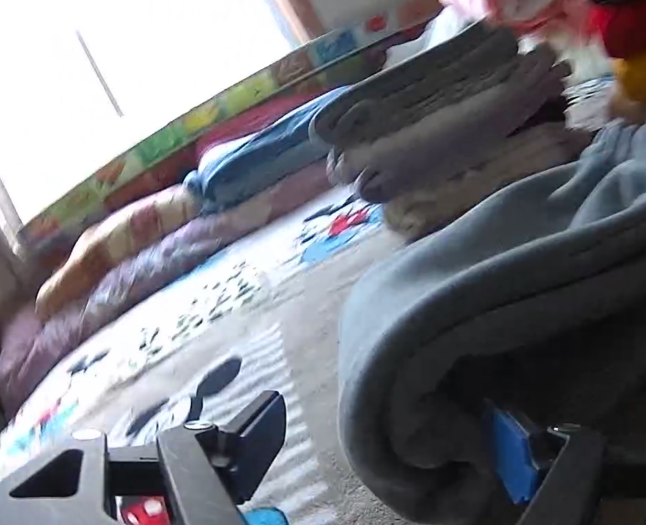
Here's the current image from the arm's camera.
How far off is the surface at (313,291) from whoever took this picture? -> Approximately 54.4 cm.
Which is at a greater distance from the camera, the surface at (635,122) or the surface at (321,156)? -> the surface at (321,156)
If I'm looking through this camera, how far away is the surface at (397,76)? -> It's about 50.7 cm away.
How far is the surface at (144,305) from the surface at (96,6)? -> It's about 122.1 cm.
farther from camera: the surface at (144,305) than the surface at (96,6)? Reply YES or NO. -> NO.
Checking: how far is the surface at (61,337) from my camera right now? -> The surface at (61,337) sits about 121.9 cm away.
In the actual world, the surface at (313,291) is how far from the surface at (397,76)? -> Estimated: 24.3 cm.
